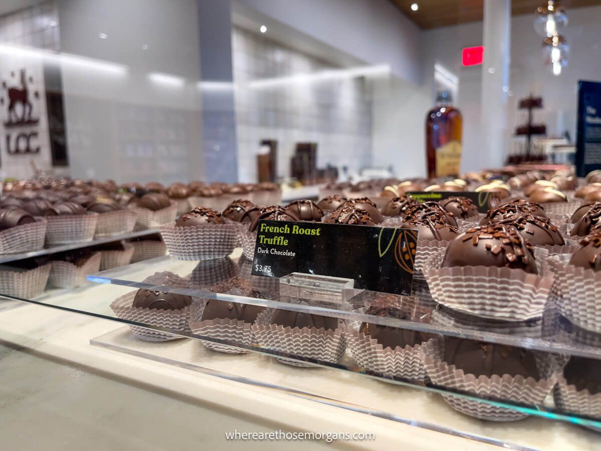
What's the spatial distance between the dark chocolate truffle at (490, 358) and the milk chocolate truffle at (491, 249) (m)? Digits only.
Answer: 0.044
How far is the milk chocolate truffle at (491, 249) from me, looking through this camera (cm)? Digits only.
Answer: 26.0
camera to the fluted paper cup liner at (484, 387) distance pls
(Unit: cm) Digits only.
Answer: 24.1
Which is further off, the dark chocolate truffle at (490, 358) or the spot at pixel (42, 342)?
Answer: spot at pixel (42, 342)
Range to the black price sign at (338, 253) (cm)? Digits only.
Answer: 28.0
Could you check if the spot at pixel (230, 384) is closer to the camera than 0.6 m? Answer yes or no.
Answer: yes
